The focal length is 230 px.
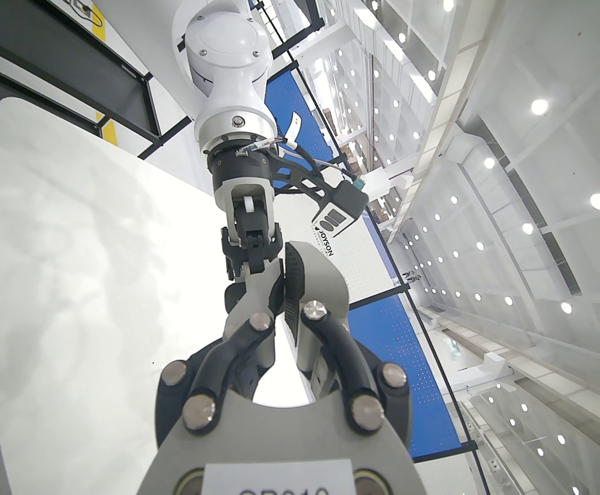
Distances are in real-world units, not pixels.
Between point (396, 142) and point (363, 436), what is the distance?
4738mm

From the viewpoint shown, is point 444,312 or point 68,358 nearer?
point 68,358

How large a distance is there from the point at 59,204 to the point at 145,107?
76.3cm

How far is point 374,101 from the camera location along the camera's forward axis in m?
4.082

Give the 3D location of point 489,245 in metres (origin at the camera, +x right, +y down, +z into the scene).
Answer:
(2.841, 0.158, 3.241)

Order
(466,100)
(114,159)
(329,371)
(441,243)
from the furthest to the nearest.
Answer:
(441,243) → (466,100) → (114,159) → (329,371)

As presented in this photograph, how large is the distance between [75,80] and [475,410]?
19.976ft

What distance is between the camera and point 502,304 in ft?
11.221

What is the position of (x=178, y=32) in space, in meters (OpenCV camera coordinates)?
(-0.094, -0.165, 0.180)

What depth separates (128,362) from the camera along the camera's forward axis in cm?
26.7

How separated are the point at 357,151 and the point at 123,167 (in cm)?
465.1

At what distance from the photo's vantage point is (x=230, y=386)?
6.6 centimetres

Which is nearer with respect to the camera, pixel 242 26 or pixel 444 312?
pixel 242 26

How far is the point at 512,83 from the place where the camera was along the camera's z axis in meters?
1.993

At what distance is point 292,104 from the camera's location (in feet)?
5.246

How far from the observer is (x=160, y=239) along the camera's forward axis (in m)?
0.390

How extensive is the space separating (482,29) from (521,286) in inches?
120.69

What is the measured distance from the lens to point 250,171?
0.635 ft

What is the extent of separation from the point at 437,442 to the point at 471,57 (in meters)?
2.993

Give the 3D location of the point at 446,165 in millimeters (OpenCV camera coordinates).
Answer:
(2300, -1038, 3404)

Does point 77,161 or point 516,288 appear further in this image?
point 516,288

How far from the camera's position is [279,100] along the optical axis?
5.343 feet

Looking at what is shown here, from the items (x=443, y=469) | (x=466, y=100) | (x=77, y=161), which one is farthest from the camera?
(x=466, y=100)
